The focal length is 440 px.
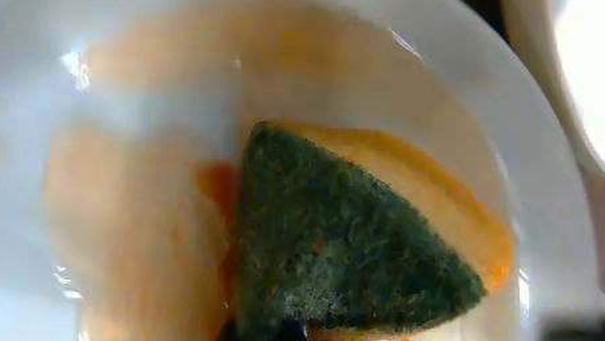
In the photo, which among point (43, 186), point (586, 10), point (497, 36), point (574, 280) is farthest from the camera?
point (574, 280)

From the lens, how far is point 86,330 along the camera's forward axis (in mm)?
87

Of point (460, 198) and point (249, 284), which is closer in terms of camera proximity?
point (249, 284)

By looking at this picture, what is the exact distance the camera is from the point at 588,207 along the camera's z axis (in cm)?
16.6

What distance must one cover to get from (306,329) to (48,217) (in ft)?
0.18

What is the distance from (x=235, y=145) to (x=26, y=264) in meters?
0.05

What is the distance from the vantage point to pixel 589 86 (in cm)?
15.3

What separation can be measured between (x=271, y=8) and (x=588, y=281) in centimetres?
16.5

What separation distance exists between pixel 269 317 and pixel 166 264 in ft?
0.09

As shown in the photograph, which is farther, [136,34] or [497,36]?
[497,36]

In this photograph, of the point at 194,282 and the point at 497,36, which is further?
the point at 497,36

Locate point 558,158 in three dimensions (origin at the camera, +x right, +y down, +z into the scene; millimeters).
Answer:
(83, -4, 148)

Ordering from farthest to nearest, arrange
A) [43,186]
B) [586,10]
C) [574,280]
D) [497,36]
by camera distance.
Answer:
[574,280] > [586,10] > [497,36] > [43,186]

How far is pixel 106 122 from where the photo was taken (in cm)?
8.3

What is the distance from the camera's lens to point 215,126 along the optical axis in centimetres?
9.1

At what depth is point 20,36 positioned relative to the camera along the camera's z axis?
0.07 metres

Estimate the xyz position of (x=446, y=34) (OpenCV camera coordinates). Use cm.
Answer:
(3.6, -3.4, 11.3)

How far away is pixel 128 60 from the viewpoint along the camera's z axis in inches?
3.26

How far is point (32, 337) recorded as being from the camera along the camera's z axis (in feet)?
0.28

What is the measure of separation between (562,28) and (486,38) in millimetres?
41

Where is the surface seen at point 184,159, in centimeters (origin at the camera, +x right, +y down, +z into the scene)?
(-2.5, -0.2, 8.9)

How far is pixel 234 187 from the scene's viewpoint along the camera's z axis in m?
0.09
